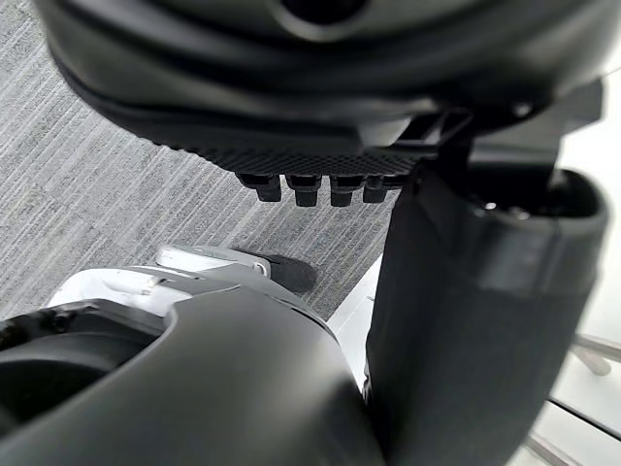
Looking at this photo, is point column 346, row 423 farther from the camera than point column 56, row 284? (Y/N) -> N
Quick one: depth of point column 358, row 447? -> about 61 millimeters
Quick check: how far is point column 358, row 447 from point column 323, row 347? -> about 27 millimeters
